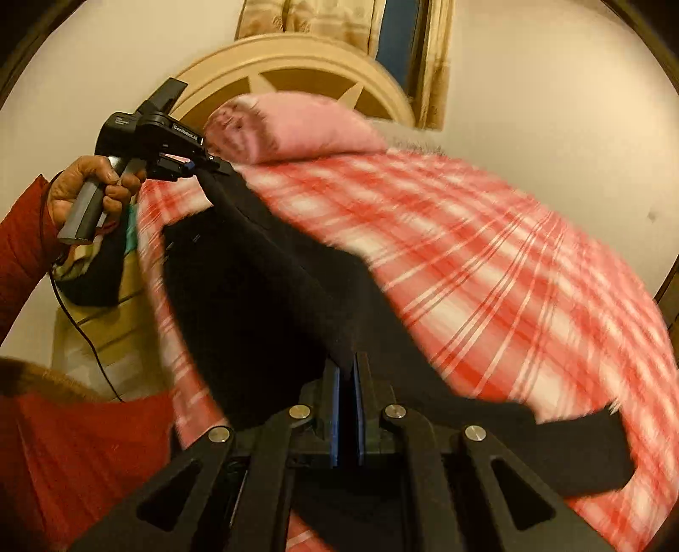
> Let me know the depth of the surface at 351,199.
(1) 1.186 meters
(2) 2.402 meters
(3) 0.289 meters
(4) 0.585 meters
4
> distance camera the surface at 506,332
(1) 0.318 meters
(2) 0.122 meters
(3) 0.512 meters
(4) 0.197 meters
1
> Estimate how far from the lens the surface at 371,252 is.
(1) 0.296 meters
(2) 0.203 meters
(3) 0.429 meters
(4) 0.624 meters
3
